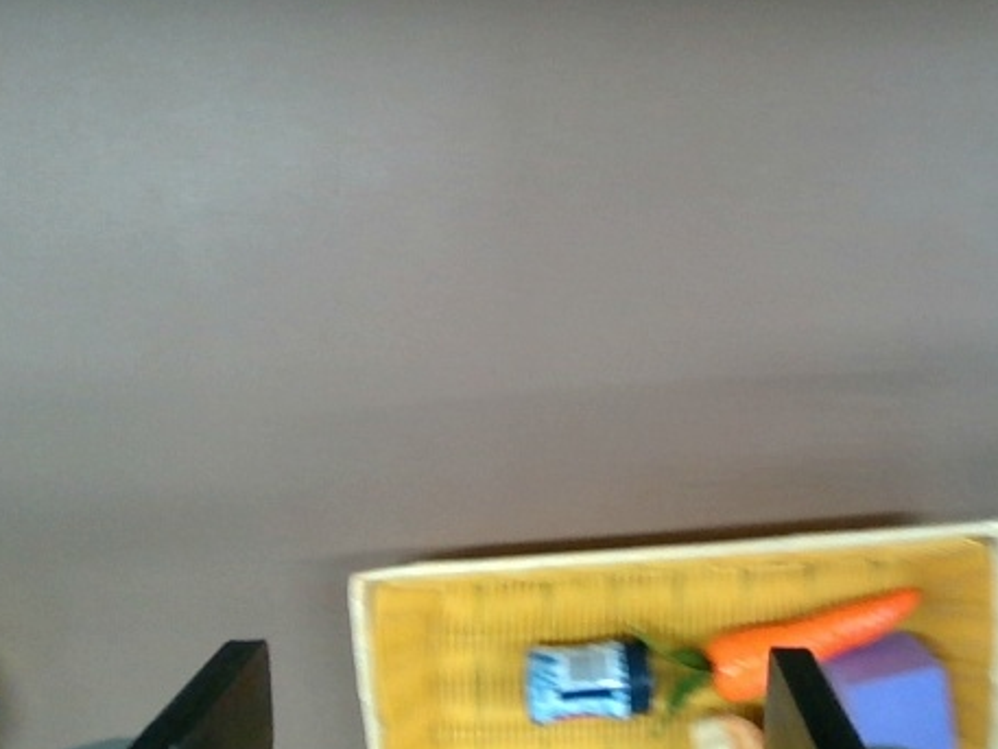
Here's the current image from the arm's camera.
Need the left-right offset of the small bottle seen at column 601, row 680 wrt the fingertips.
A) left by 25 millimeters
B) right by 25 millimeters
B) right by 25 millimeters
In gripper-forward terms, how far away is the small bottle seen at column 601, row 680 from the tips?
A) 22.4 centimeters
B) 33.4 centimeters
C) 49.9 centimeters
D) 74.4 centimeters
B) 33.4 centimeters
